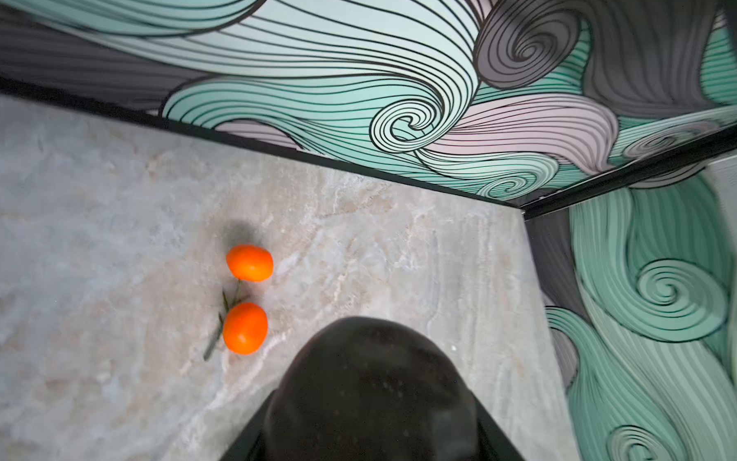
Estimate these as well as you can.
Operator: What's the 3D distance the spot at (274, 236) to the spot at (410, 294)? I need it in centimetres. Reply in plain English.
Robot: ~20.6 cm
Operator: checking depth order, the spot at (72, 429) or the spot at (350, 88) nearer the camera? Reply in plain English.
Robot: Going with the spot at (72, 429).
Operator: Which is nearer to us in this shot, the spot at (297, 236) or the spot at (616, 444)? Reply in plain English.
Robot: Going with the spot at (297, 236).
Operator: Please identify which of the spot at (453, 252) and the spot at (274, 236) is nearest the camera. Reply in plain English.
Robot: The spot at (274, 236) is the nearer one.
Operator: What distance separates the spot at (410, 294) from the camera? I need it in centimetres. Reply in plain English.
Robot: 40.0 cm.
